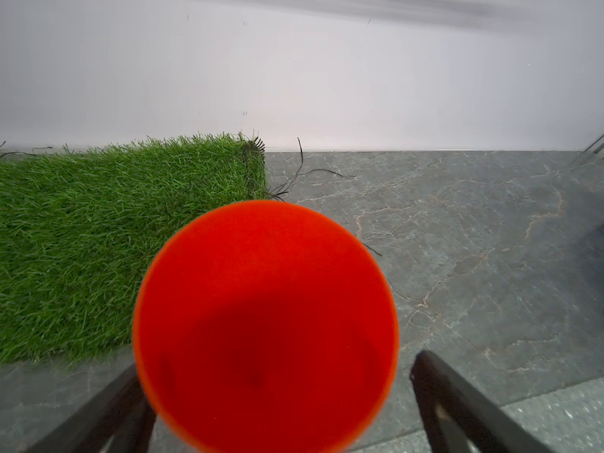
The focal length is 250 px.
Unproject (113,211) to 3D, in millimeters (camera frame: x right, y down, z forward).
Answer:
(-179, -14, 226)

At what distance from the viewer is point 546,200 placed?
45.7 cm

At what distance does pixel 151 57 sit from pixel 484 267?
479mm

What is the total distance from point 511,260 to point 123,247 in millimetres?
456

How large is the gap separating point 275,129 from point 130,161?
0.222 meters

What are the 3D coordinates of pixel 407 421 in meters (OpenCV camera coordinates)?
(0.086, 0.151, 0.220)

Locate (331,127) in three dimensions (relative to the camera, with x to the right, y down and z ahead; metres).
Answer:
(0.048, -0.158, 0.439)

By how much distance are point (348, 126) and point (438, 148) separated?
0.197 m

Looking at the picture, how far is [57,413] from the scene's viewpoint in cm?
17.1

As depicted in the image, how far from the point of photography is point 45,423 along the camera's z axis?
6.58 inches

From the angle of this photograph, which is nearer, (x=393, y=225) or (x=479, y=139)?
(x=393, y=225)

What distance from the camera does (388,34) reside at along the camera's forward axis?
0.362 m

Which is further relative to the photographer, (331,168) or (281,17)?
(331,168)

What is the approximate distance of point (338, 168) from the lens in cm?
40.5

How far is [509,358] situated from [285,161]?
0.340 meters

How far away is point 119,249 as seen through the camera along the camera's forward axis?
21.6cm

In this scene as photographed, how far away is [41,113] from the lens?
0.970 ft

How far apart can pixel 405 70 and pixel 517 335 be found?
0.362 metres

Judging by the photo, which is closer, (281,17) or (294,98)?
(281,17)

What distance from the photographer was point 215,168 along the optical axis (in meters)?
0.282

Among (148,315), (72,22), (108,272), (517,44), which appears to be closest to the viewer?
(148,315)

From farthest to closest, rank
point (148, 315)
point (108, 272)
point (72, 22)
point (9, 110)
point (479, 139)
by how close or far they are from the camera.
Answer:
point (479, 139) > point (9, 110) > point (72, 22) > point (108, 272) > point (148, 315)

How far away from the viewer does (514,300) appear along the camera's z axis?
12.51 inches
